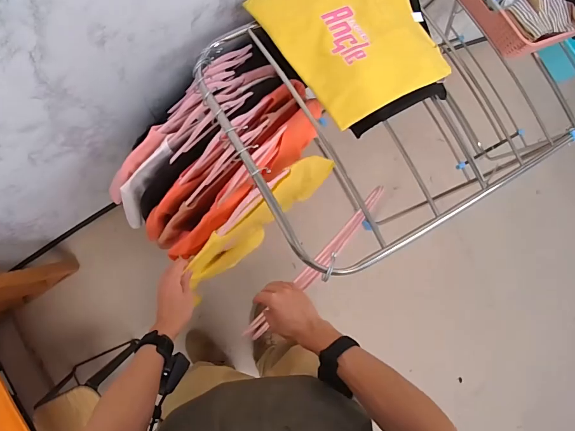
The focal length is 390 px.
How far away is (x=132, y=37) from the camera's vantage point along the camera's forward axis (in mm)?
610

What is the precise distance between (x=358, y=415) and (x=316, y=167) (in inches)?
22.19

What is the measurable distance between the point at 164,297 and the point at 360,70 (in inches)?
19.24

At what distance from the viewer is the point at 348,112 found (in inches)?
24.78

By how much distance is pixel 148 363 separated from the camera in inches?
18.00

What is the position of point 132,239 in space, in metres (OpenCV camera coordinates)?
(-0.597, 0.086, 1.436)

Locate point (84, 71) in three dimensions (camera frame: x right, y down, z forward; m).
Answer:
(-0.353, -0.277, 0.610)

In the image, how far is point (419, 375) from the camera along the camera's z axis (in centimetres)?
149.0

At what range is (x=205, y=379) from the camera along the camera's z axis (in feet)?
1.91

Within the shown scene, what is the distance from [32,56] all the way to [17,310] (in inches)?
41.52

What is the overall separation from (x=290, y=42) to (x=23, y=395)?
1.53m

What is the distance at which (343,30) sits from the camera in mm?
616

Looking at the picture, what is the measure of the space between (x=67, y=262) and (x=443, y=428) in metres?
1.35

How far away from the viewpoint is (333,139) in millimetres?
1409

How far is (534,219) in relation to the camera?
4.623 ft

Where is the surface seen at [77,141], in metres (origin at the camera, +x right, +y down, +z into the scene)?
(-0.486, -0.191, 0.819)

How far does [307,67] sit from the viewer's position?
62.0 centimetres
